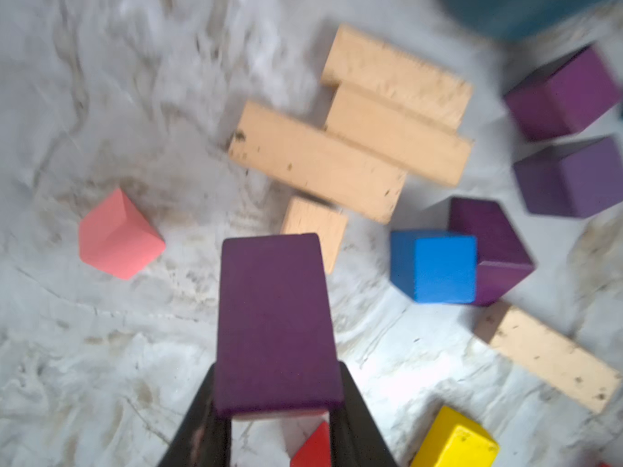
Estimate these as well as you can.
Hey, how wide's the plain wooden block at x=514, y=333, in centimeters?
2.3 centimeters
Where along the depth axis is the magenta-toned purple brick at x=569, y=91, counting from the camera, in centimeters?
14.0 centimeters
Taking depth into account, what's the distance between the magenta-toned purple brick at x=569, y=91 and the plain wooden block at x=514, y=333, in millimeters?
113 millimeters
